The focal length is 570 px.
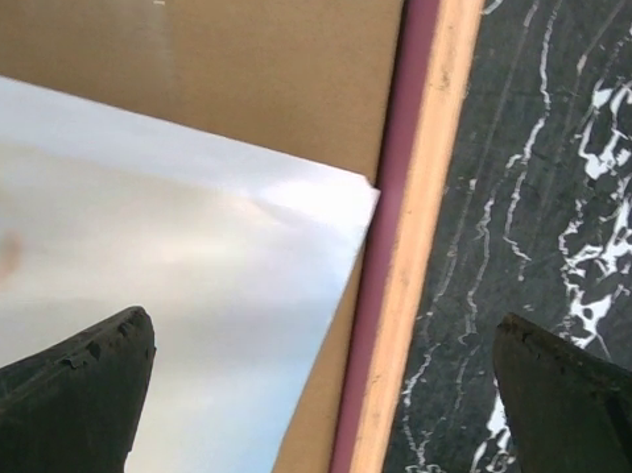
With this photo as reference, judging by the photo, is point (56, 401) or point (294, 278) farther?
point (294, 278)

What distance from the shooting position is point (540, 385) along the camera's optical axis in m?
0.114

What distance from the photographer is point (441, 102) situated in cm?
18.4

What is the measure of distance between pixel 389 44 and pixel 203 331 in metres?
0.117

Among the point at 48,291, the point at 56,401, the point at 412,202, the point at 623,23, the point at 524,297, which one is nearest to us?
the point at 56,401

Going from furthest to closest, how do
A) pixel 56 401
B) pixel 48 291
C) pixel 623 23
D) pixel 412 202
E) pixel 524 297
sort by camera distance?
pixel 524 297 → pixel 623 23 → pixel 412 202 → pixel 48 291 → pixel 56 401

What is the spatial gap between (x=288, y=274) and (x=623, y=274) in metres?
0.182

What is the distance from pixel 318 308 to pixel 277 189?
0.167 feet

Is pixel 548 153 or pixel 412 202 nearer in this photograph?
pixel 412 202

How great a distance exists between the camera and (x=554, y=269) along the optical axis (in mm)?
262

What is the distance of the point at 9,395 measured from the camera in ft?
0.288

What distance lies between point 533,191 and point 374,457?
13.1 centimetres

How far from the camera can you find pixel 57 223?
0.171 metres

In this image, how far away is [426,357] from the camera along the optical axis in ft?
0.837

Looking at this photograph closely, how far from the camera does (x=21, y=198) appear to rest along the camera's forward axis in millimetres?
165

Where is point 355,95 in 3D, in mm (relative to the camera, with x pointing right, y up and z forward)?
(13, 46, 188)

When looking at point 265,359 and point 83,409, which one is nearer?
point 83,409

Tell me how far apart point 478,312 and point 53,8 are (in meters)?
0.200

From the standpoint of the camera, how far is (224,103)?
175 mm

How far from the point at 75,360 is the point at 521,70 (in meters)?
0.183

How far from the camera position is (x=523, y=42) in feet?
0.684

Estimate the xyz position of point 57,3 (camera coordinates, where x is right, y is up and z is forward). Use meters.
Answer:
(-0.067, 0.061, 0.151)

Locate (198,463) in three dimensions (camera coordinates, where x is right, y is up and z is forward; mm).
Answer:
(-47, -91, 226)
